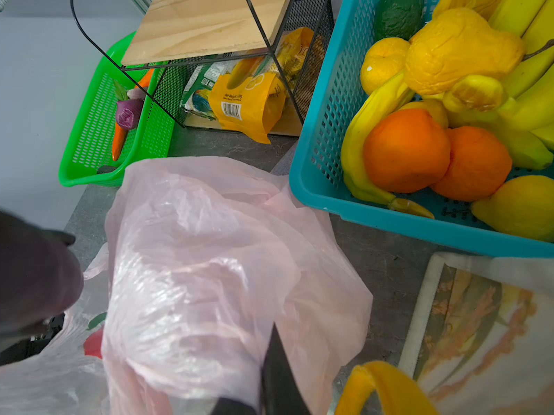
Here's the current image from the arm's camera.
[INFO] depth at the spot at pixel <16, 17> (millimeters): 441
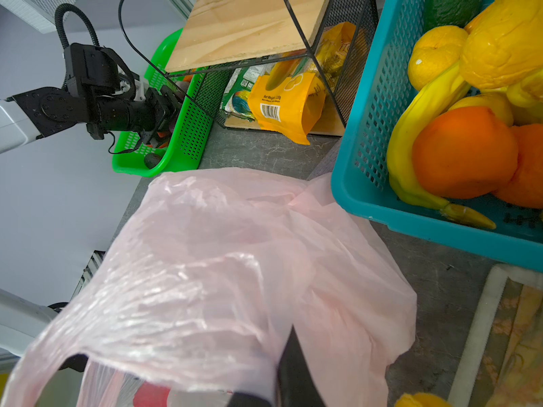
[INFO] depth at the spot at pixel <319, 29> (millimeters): 221
